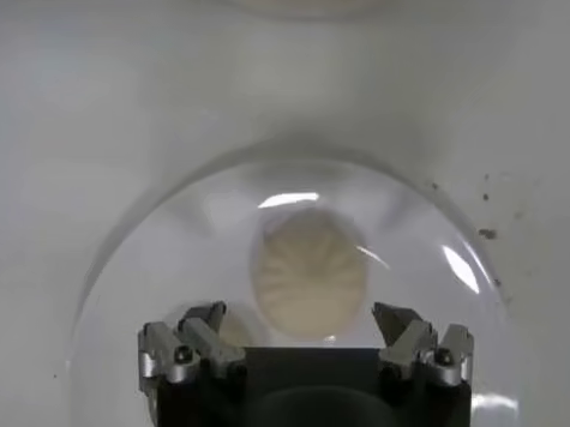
[request] Give me the depth of the spot at <102, 304>.
A. 25.9 centimetres B. 195.1 centimetres C. 50.8 centimetres D. 99.5 centimetres
[reply] A.
[request] Quick one: depth of the spot at <568, 372>?
A. 3.6 centimetres B. 14.9 centimetres C. 30.1 centimetres D. 7.3 centimetres
[reply] C.
[request] dist the spot at <235, 160> to the spot at <251, 44>?
A. 6.1 centimetres B. 20.3 centimetres C. 13.6 centimetres D. 9.1 centimetres
[reply] D.
[request] What's the z-distance of the spot at <235, 160> from the camera?
A. 48.5 centimetres B. 17.8 centimetres C. 79.9 centimetres D. 29.4 centimetres
[reply] D.
[request] What's the distance to the spot at <251, 44> from the camera position?
A. 15.8 centimetres B. 30.3 centimetres
[reply] B.
